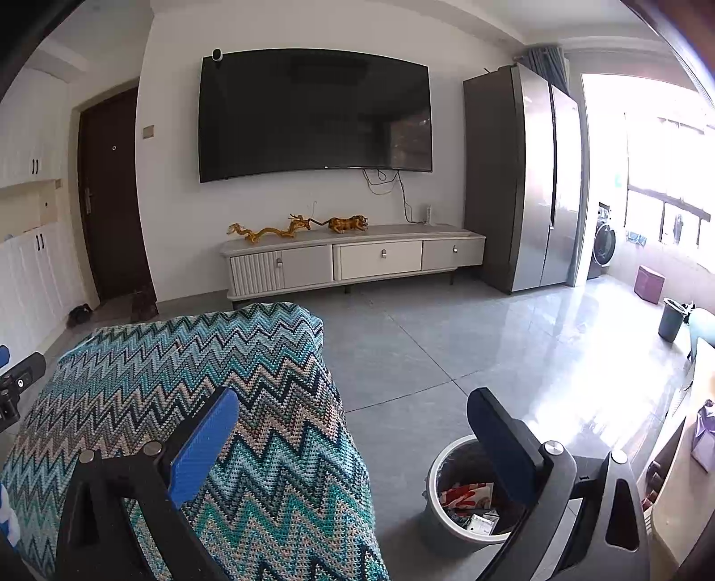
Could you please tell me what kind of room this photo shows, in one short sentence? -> It shows a living room in a home.
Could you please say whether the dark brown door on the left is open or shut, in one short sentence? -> The dark brown door is shut.
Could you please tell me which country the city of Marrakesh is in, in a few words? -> It is in Morocco.
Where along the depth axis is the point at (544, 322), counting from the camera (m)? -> About 1.45 m
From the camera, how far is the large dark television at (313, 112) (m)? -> About 1.37 m
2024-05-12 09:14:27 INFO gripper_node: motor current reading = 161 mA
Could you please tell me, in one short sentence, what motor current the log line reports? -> The log line reports a motor current of 161 mA.
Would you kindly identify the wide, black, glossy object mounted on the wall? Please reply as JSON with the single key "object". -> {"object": "television"}
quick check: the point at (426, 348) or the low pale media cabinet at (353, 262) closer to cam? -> The point at (426, 348)
